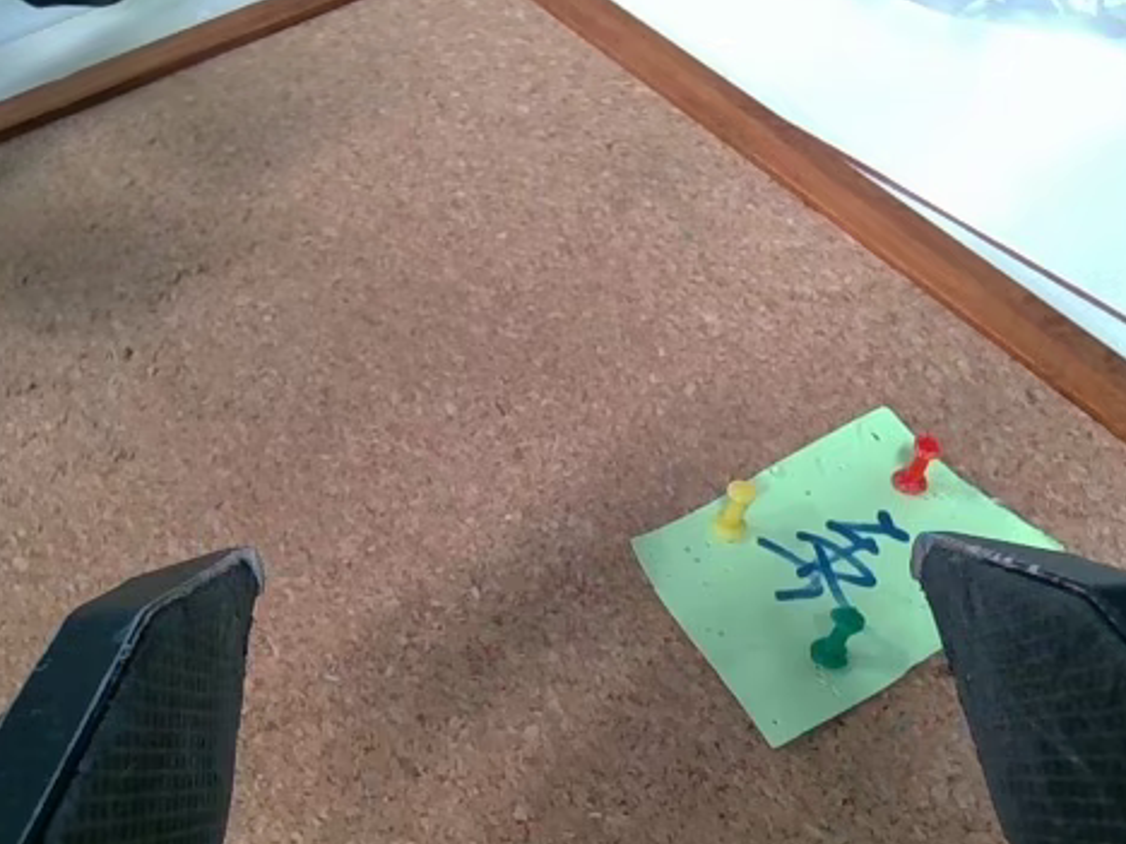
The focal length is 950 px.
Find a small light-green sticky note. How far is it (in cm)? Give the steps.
Position in the image: (819, 527)
Edges: (792, 455), (911, 664)
Size in pixels = √((911 - 792)² + (664 - 455)²) = 241 px
Physical size ≈ 5.1 cm
Depth = focal length · physical size / size in pixels = 950 · 5.1 / 241 = 20.1 cm
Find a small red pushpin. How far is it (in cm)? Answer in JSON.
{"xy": [908, 479], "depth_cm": 19.9}
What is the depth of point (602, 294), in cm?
23.8
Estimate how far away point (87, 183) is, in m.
0.279
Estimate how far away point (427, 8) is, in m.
0.323
